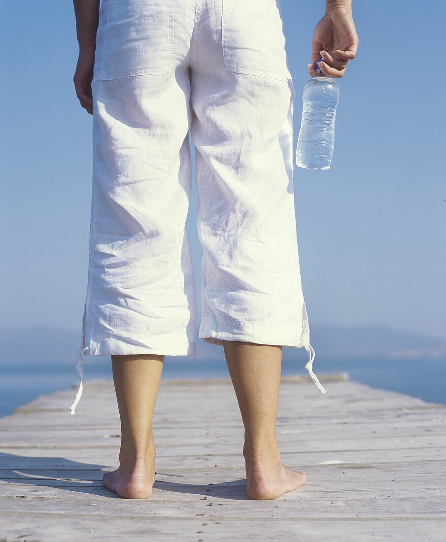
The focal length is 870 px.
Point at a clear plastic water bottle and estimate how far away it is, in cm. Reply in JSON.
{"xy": [317, 122], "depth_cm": 188.7}
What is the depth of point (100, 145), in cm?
140.2
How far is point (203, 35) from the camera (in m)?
1.358
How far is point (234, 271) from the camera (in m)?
1.345
